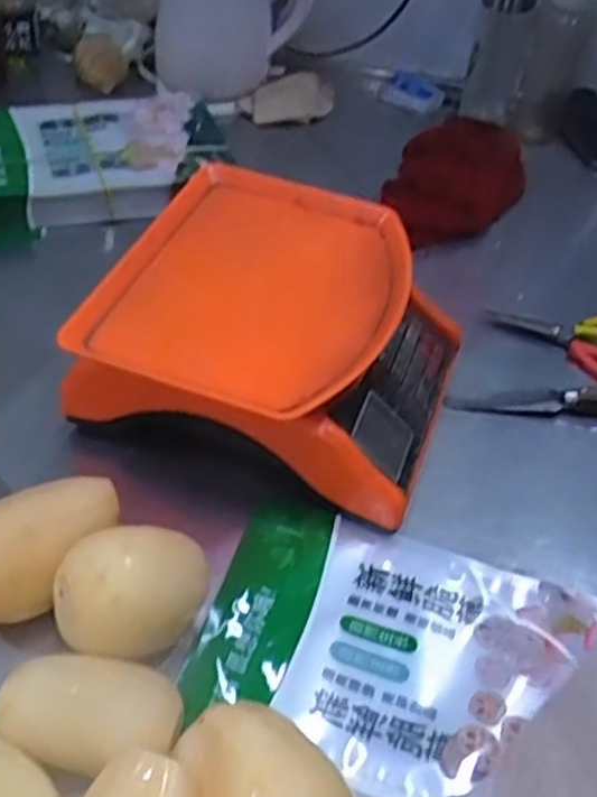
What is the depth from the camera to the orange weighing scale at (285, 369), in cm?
66.8
